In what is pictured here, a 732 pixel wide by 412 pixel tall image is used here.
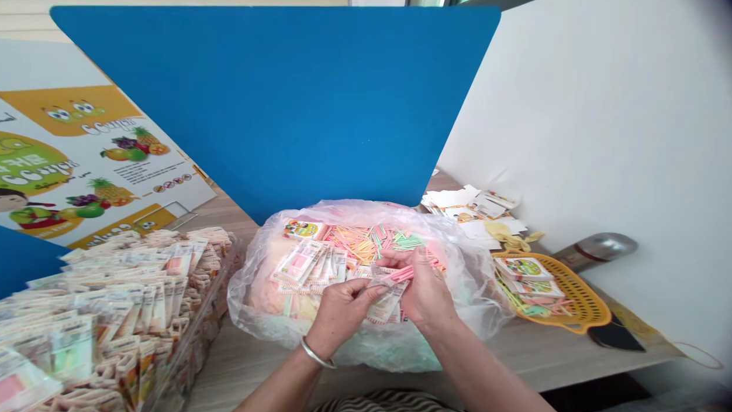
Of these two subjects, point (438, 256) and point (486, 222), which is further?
point (486, 222)

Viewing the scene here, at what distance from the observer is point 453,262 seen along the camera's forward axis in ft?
1.36

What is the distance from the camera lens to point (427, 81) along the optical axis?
1.279 feet

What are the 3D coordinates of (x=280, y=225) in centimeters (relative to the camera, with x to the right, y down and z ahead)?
(-19.6, 6.0, 41.6)

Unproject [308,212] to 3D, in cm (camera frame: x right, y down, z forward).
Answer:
(-13.8, 1.9, 43.4)

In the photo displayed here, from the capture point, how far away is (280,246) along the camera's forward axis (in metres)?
0.40

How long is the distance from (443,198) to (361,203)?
0.43m

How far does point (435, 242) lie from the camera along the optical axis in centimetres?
45.5

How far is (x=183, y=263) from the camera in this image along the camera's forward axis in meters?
0.35

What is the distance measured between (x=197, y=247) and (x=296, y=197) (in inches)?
10.90

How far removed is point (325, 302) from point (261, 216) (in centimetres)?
44.7

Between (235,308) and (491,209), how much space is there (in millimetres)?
726

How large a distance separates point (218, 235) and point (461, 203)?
77.9 centimetres

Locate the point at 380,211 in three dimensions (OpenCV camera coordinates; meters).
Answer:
(0.032, 0.017, 0.420)

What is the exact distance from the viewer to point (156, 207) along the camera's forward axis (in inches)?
24.57

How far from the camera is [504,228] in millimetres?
635

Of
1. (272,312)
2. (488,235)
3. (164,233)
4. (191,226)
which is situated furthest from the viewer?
(191,226)

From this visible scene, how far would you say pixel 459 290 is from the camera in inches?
14.87

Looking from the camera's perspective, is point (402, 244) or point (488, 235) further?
point (488, 235)

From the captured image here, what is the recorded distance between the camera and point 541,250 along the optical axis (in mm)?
634

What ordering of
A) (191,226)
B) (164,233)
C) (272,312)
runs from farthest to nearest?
1. (191,226)
2. (164,233)
3. (272,312)

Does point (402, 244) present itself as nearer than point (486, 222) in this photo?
Yes

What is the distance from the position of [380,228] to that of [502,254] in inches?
13.14
